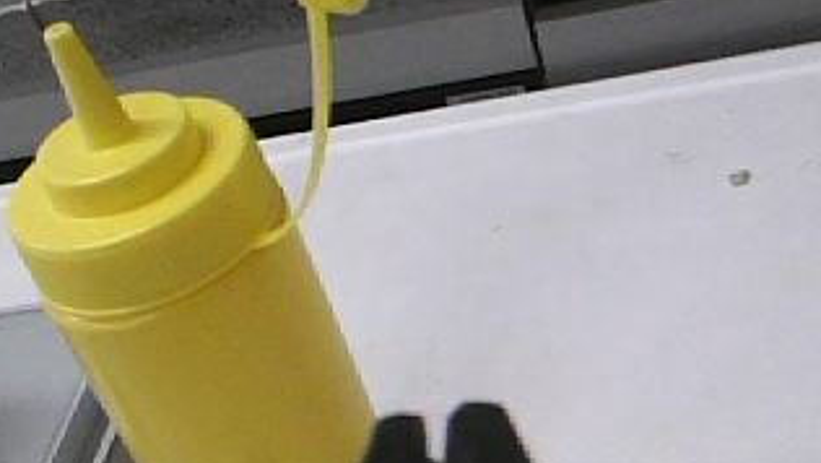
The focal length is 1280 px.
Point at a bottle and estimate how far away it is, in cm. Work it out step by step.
Location: (162, 245)
Edges: (85, 365), (301, 241)
Apparent size = sqrt((301 - 85)^2 + (365 - 241)^2) = 249 px
Actual size: about 5.9 cm
Distance from the camera = focal length * actual size / apparent size = 1280 * 5.9 / 249 = 30.3 cm
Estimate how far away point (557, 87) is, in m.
0.612
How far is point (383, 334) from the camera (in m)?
0.491
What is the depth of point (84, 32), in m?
0.604
